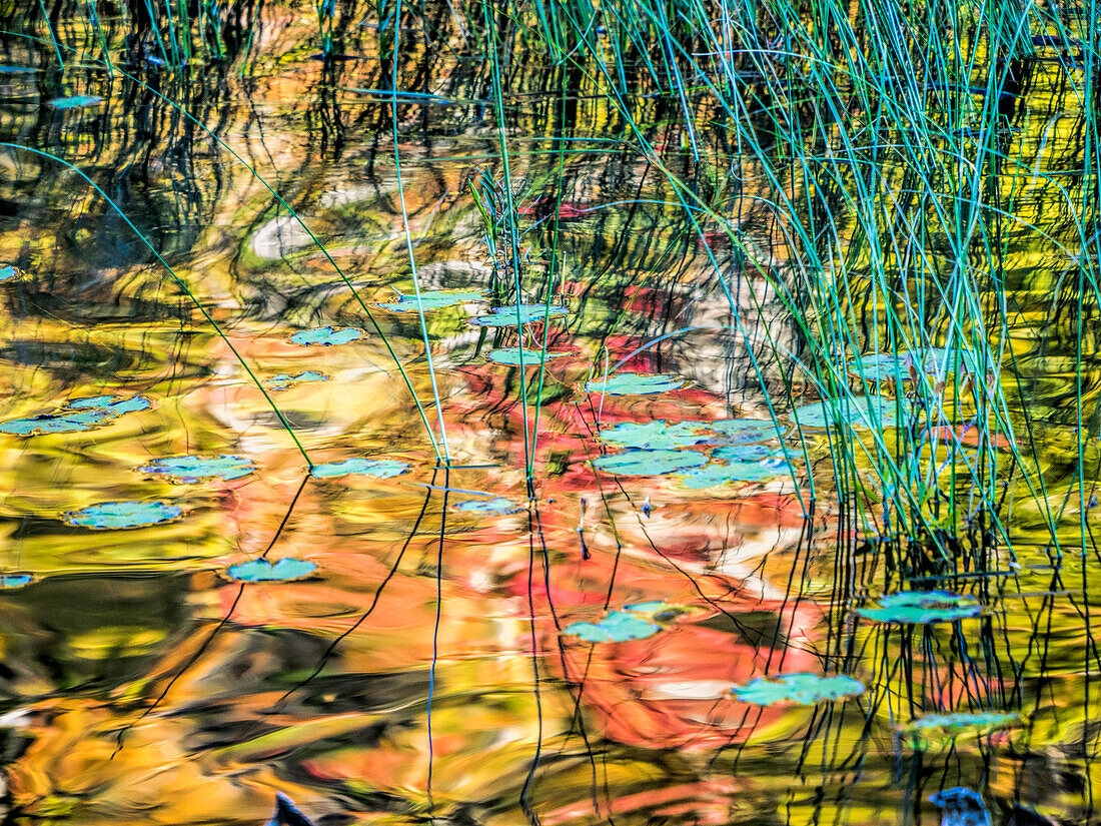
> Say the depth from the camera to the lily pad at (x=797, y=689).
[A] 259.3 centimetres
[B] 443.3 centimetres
A
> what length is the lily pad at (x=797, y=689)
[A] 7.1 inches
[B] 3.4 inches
A
